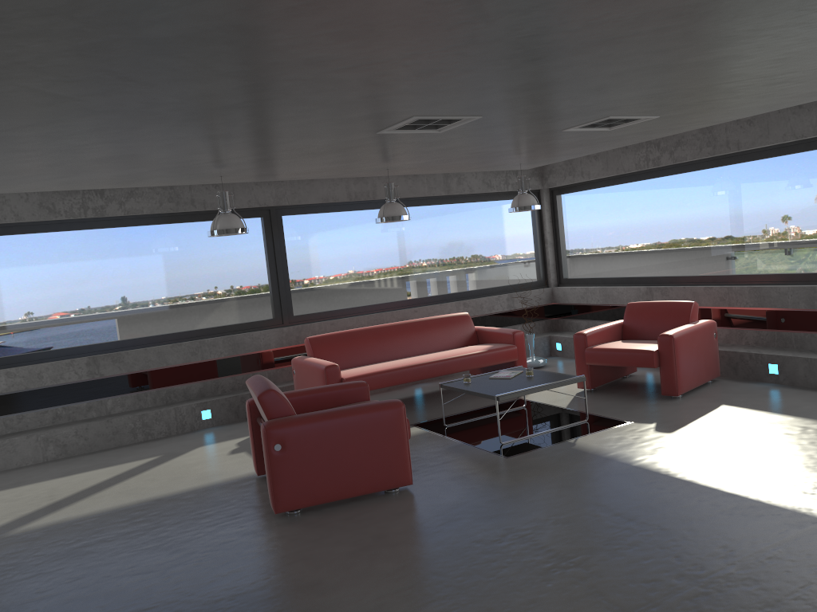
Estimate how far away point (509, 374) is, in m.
7.016
